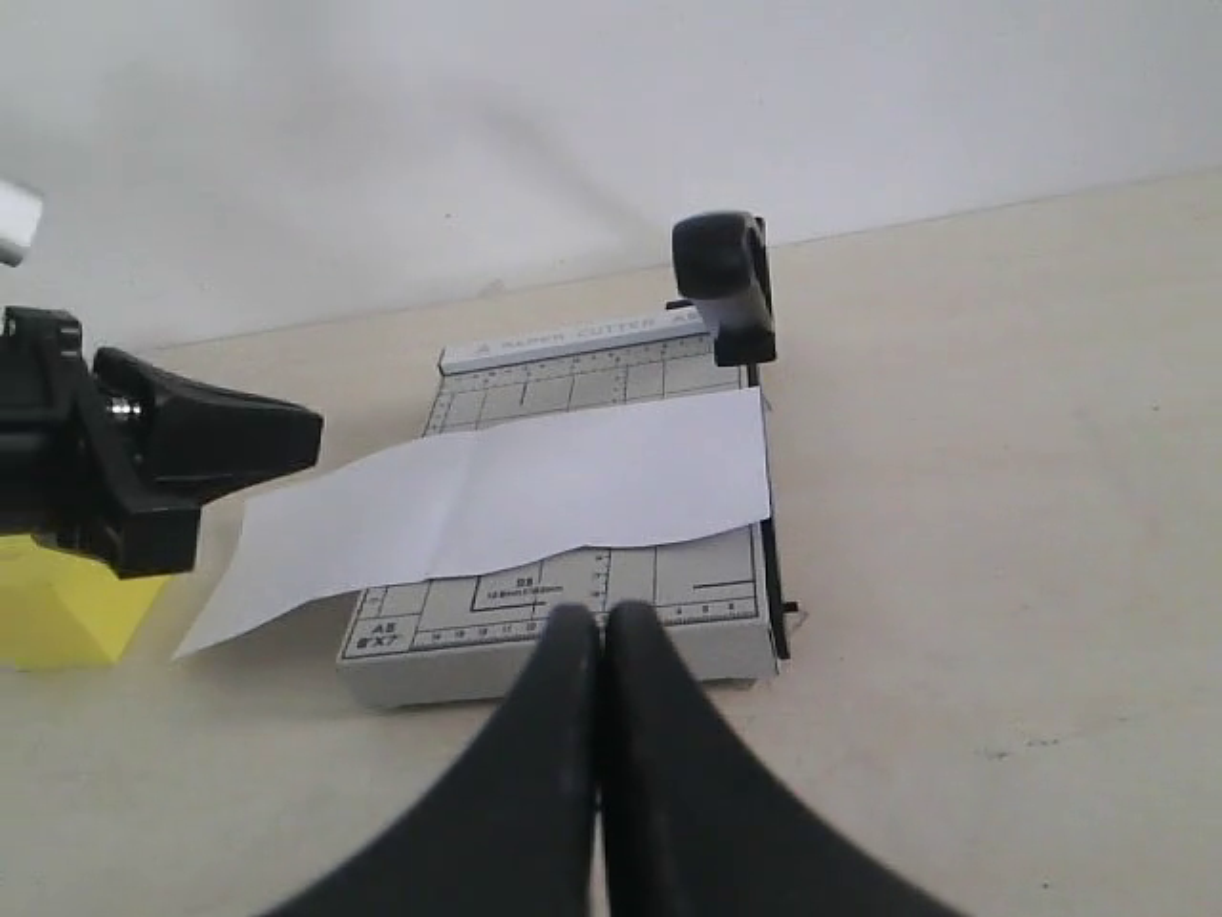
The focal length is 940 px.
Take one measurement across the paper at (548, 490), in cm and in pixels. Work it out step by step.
True size ≈ 27.9 cm
Edge pixels: (231, 563), (764, 441)
Apparent size = √((764 − 231)² + (563 − 441)²) = 547 px
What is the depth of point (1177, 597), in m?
0.363
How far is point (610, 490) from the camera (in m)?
0.429
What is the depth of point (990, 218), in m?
0.610
